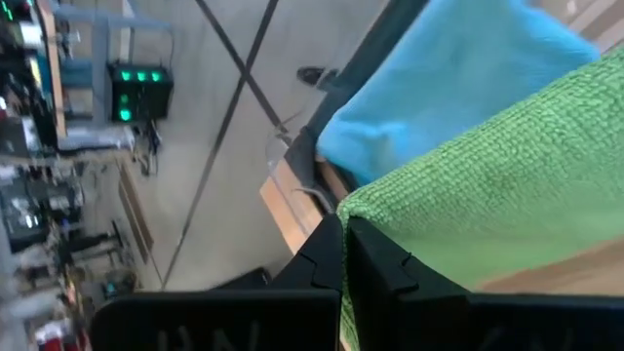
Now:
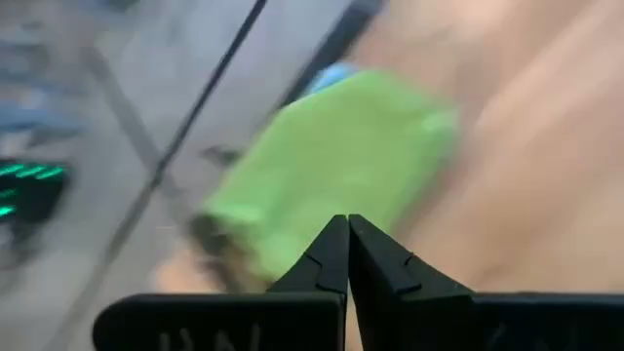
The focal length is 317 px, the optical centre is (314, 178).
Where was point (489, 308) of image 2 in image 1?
on the gripper
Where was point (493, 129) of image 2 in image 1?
out of view
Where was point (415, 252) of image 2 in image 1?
[556, 201]
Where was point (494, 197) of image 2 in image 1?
out of view
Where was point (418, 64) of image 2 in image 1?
out of view
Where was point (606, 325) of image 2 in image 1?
on the gripper
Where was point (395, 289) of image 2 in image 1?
on the gripper
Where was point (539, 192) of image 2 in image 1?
out of view
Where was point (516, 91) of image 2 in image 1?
out of view
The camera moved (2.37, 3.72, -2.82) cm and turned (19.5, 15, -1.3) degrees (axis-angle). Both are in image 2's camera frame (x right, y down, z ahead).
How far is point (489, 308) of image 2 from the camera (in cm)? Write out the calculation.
Same point in image 1: it moves with the camera, so can't triangulate
Depth ≈ 3.4 cm
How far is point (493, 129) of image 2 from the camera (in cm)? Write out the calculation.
Same point in image 1: out of view, so can't triangulate
Depth ≈ 24.5 cm
